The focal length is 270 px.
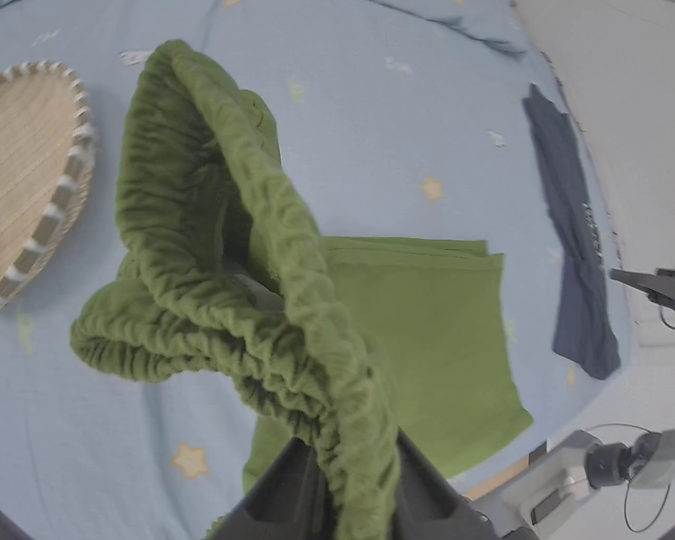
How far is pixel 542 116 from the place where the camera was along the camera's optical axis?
1.711 feet

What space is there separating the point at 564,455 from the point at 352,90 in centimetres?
72.8

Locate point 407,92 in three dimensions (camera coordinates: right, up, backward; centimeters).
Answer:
(11.2, 29.1, -39.1)

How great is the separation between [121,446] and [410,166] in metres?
0.47

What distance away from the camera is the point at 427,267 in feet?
1.04

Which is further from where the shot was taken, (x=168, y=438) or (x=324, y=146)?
(x=324, y=146)

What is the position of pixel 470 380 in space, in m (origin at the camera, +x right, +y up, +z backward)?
(0.168, -0.140, -0.306)

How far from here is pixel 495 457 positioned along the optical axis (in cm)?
31.4

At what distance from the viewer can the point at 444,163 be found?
1.249ft

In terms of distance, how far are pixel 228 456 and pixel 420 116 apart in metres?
0.51

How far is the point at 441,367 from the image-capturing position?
0.30 meters

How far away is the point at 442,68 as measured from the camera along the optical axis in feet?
1.45

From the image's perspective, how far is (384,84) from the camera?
378mm

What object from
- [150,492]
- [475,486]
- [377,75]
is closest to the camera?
[150,492]

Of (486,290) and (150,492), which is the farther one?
(486,290)

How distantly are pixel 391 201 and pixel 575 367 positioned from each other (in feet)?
1.63

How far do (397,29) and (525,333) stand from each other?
0.61m

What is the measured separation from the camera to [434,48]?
1.490 ft

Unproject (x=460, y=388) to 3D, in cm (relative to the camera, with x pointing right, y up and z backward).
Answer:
(15.0, -14.5, -29.8)

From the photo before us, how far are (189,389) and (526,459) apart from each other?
0.51 meters

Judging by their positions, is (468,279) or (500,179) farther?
(500,179)

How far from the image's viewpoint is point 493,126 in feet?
1.48

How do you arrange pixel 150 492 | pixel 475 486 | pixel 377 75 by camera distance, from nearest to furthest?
pixel 150 492, pixel 475 486, pixel 377 75
